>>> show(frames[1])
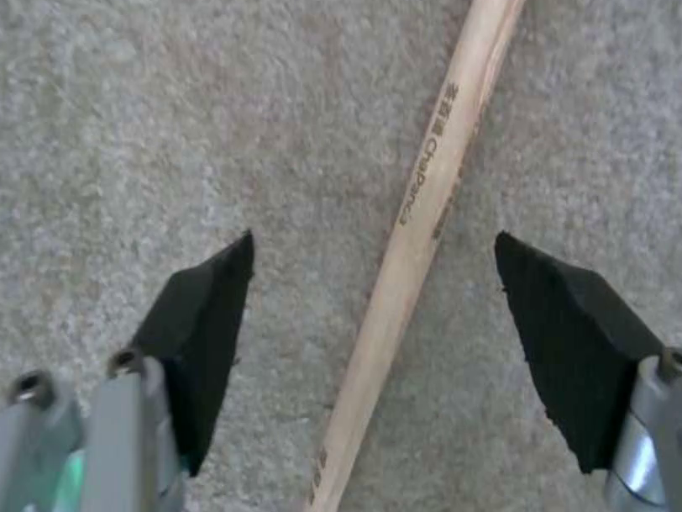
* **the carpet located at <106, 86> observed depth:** 15 cm
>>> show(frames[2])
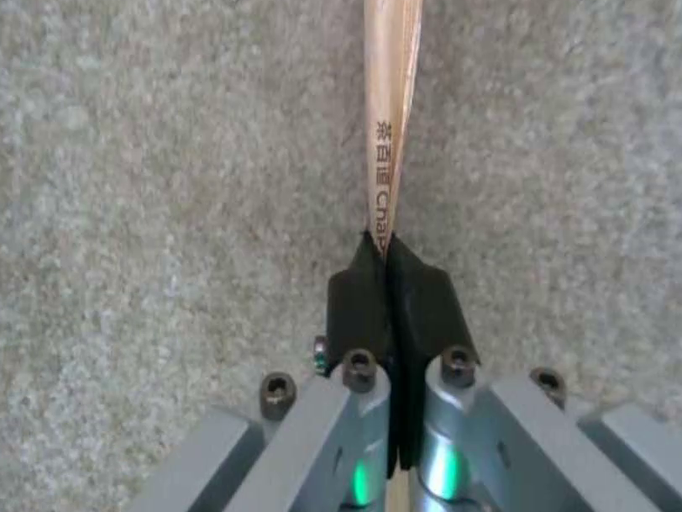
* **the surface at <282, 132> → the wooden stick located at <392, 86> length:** 4 cm
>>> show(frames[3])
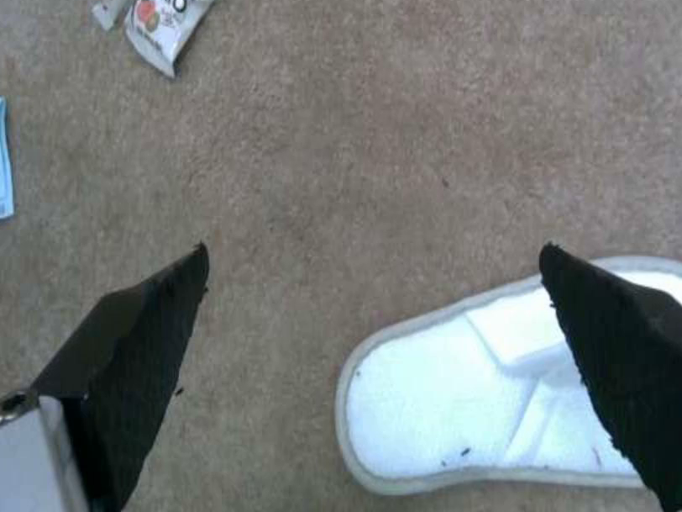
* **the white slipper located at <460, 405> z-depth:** 26 cm
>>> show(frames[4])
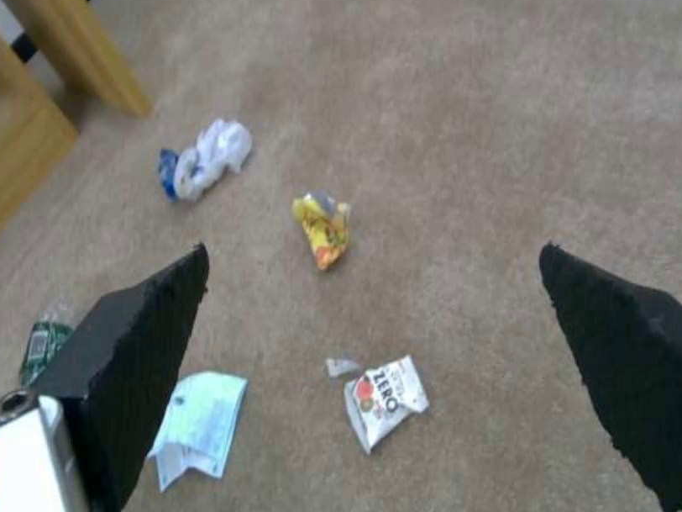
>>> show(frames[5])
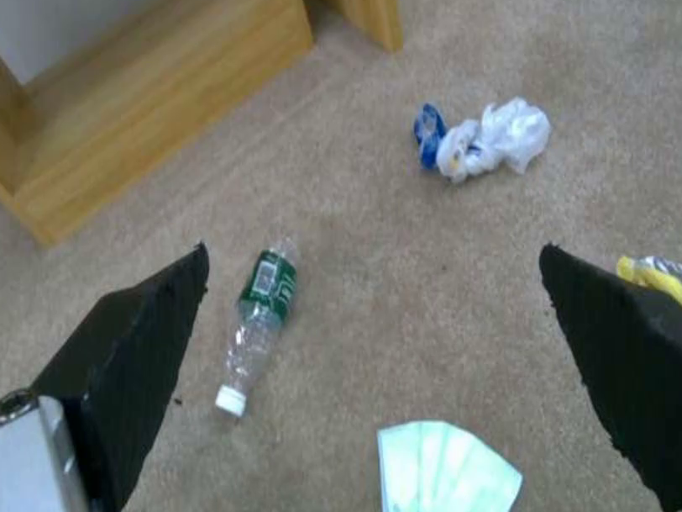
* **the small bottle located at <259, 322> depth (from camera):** 45 cm
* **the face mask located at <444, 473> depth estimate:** 34 cm
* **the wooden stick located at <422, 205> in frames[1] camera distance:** 13 cm
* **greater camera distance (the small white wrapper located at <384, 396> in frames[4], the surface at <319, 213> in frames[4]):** The surface at <319, 213> in frames[4]
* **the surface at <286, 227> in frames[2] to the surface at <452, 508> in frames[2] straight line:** 8 cm
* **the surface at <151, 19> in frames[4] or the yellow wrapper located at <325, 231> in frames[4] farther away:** The surface at <151, 19> in frames[4]
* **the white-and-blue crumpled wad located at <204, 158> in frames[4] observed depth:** 63 cm
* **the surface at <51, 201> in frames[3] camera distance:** 35 cm
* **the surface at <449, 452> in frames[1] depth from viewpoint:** 16 cm
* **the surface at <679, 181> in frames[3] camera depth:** 28 cm
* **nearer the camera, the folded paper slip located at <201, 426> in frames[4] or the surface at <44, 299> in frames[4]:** The folded paper slip located at <201, 426> in frames[4]
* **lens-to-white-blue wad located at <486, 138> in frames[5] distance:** 49 cm
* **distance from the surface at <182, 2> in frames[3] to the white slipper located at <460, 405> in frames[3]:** 32 cm
